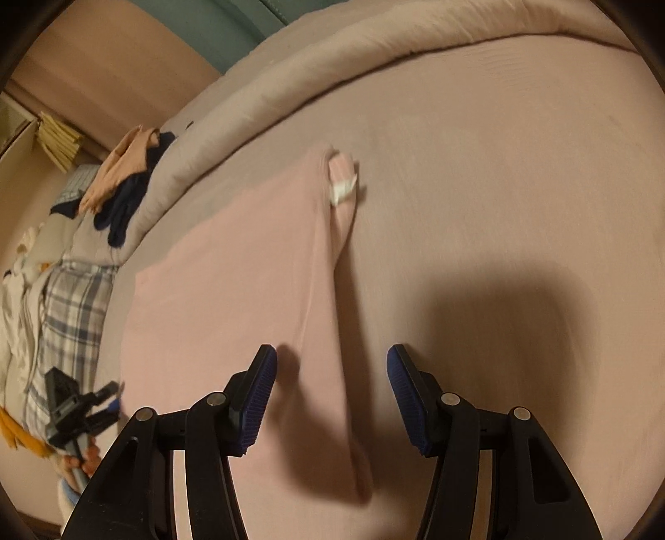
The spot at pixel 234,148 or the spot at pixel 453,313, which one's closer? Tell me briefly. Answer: The spot at pixel 453,313 is in front.
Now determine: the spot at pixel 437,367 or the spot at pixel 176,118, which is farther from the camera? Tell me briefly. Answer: The spot at pixel 176,118 is more distant.
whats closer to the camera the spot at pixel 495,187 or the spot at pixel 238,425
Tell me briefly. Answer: The spot at pixel 238,425 is closer.
